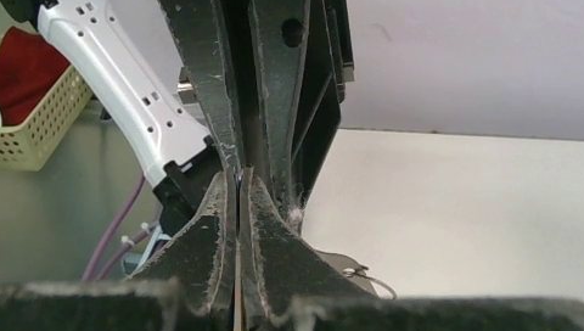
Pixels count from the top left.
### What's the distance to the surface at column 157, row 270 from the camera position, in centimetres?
Maybe 8.0 centimetres.

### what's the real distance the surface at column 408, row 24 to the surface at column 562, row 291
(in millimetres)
Roughly 355 millimetres in a straight line.

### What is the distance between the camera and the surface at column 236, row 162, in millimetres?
Roughly 178 millimetres from the viewpoint.

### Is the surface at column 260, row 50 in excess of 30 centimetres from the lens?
Nope.

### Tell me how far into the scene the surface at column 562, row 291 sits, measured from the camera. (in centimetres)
It's roughly 53.0 centimetres from the lens.

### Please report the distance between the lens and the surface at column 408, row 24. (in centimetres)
Somewhere near 68.6 centimetres.

